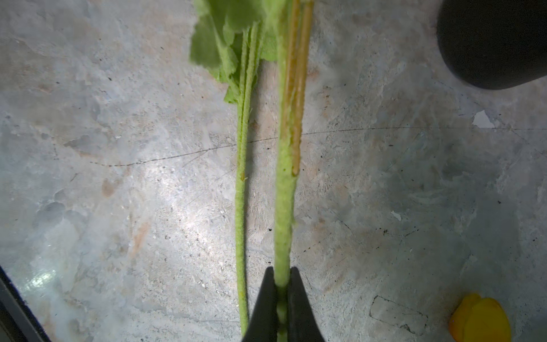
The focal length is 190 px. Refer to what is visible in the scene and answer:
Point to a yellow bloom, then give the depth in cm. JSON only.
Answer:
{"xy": [481, 320], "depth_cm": 15.2}

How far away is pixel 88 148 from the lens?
0.147m

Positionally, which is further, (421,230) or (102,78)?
(421,230)

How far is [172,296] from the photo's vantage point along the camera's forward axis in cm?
15.4

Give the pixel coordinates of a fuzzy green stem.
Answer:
[284,207]

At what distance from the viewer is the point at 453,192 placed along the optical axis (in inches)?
6.84

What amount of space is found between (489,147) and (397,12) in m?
0.142

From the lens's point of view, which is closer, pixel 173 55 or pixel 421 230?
pixel 173 55

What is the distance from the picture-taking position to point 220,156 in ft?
0.510

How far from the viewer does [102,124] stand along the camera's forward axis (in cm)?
14.8

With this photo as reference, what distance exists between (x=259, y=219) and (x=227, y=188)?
0.035m

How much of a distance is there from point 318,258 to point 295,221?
36 mm

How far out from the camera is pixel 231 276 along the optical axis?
0.157 meters

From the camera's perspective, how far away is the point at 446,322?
0.175m

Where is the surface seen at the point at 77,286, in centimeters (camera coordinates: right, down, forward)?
(-15.5, 8.4, 14.8)

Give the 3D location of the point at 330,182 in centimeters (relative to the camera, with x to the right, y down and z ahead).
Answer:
(4.4, 1.0, 16.4)

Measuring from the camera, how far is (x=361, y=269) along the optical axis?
167 millimetres

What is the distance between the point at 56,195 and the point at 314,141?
204mm

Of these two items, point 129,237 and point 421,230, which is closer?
point 129,237
